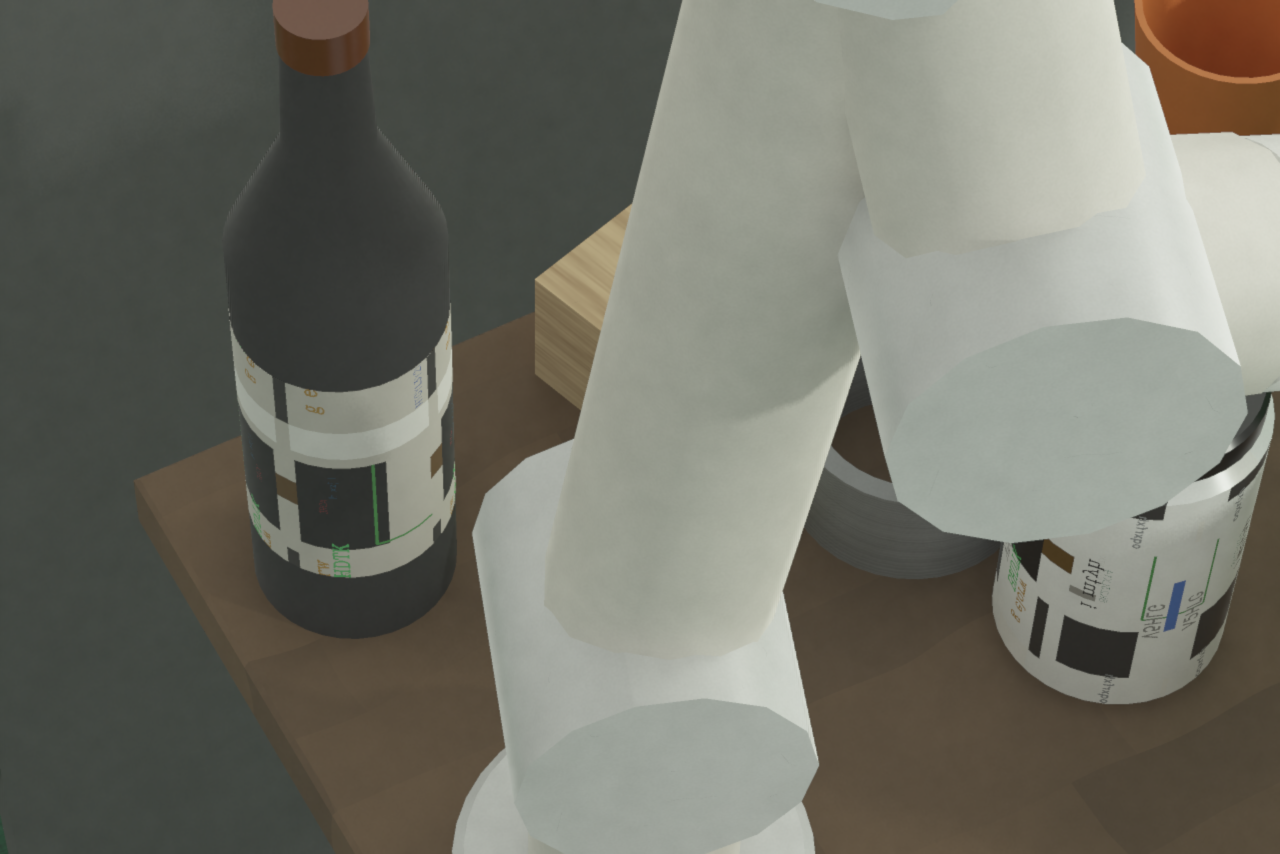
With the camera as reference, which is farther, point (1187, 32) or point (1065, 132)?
point (1187, 32)

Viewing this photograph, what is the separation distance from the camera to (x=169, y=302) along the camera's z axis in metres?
1.852

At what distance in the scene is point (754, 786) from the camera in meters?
1.242

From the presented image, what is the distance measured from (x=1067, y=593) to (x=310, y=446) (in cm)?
27.2

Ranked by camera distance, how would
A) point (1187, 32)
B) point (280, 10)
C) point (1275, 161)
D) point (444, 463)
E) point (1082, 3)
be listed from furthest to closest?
point (1187, 32)
point (444, 463)
point (280, 10)
point (1275, 161)
point (1082, 3)

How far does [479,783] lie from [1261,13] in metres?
0.464

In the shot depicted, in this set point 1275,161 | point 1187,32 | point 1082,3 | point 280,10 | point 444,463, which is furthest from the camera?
point 1187,32

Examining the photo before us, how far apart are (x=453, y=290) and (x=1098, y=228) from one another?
97.9 centimetres

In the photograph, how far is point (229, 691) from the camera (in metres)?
2.127

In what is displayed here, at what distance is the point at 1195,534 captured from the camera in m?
1.358

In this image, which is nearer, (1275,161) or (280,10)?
(1275,161)

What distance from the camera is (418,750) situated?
4.685 feet

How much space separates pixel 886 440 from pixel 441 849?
1.421ft

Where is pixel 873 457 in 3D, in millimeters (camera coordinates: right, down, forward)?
(89, 12, 1511)

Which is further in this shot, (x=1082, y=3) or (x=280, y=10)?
(x=280, y=10)

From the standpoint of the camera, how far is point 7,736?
2050 millimetres

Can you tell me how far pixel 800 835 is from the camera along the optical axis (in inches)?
53.91

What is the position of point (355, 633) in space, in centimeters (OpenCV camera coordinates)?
(-10.5, 7.6, 145.3)

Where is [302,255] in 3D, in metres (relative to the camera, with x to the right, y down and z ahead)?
(-0.111, -0.056, 1.296)

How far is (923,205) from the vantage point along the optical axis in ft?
3.296

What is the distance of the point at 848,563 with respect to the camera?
1.481 metres

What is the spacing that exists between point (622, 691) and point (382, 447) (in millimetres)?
201

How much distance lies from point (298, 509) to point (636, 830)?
21.2 centimetres
